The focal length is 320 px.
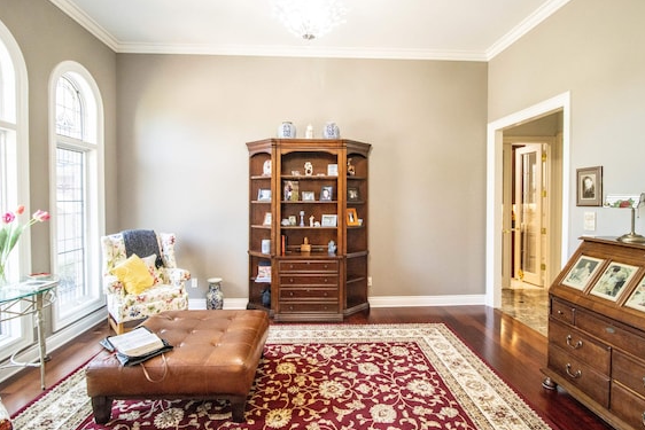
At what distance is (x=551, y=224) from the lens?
520 centimetres

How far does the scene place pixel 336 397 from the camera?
2339mm

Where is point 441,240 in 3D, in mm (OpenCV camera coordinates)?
(1589, 336, 4342)

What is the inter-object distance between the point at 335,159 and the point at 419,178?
3.75 ft

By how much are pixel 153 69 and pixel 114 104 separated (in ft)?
2.18

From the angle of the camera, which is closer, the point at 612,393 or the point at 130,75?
the point at 612,393

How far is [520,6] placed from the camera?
10.5ft

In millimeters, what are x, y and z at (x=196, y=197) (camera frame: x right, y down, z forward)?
(-1619, -223, 4118)

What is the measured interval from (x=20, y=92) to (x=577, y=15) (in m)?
4.88

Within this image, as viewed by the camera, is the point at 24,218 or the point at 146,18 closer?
the point at 24,218

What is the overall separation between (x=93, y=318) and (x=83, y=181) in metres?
1.56

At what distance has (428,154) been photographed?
4.26m

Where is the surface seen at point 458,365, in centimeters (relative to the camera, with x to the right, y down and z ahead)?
(116, 128, 281)

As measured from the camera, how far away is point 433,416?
7.07 feet

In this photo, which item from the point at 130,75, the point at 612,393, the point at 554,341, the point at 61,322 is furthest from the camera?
the point at 130,75

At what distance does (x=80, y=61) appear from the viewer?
11.2 ft

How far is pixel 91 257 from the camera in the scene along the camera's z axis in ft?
12.4

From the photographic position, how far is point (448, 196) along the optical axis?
14.1ft

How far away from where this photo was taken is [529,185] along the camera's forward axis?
561 cm

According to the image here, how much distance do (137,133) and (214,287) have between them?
2.19 m

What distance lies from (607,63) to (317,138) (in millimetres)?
2807

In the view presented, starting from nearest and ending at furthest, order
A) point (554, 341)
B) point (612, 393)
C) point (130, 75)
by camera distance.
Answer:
1. point (612, 393)
2. point (554, 341)
3. point (130, 75)

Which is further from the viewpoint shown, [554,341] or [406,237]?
[406,237]
